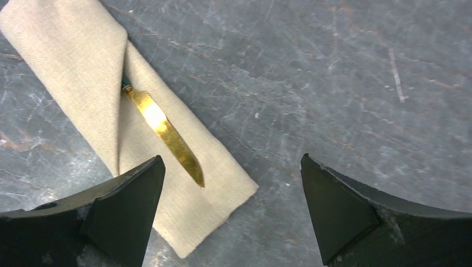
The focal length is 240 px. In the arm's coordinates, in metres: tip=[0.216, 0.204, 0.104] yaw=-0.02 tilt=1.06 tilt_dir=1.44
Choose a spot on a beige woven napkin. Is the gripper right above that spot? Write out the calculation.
Beige woven napkin: pixel (68, 38)
Where the gripper would land: (218, 165)
Error right in the picture ≈ -0.133 m
Error up in the picture ≈ 0.109 m
Picture right, in the arm's axes = (cos(yaw), sin(yaw)) = (cos(-0.02), sin(-0.02)) = (1.000, -0.020)
Picture up, in the arm's axes = (-sin(yaw), cos(yaw)) = (0.020, 1.000)
Move = error right · picture right + error up · picture up = -0.133 · (1.000, -0.020) + 0.109 · (0.020, 1.000) = (-0.131, 0.112) m
Target = tip + move = (0.216, 0.204) + (-0.131, 0.112) = (0.085, 0.316) m
Distance to move = √((-0.131)² + 0.112²) = 0.172 m
Lined up (within 0.02 m)? 0.172 ≥ 0.02, so no
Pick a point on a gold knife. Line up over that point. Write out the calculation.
Gold knife: pixel (158, 122)
Where the gripper would land: (218, 165)
Error right in the picture ≈ -0.056 m
Error up in the picture ≈ 0.040 m
Picture right, in the arm's axes = (cos(yaw), sin(yaw)) = (cos(-0.02), sin(-0.02)) = (1.000, -0.020)
Picture up, in the arm's axes = (-sin(yaw), cos(yaw)) = (0.020, 1.000)
Move = error right · picture right + error up · picture up = -0.056 · (1.000, -0.020) + 0.040 · (0.020, 1.000) = (-0.055, 0.041) m
Target = tip + move = (0.216, 0.204) + (-0.055, 0.041) = (0.161, 0.245) m
Distance to move = √((-0.055)² + 0.041²) = 0.069 m
Lined up before moving (within 0.02 m)? 0.069 ≥ 0.02, so no
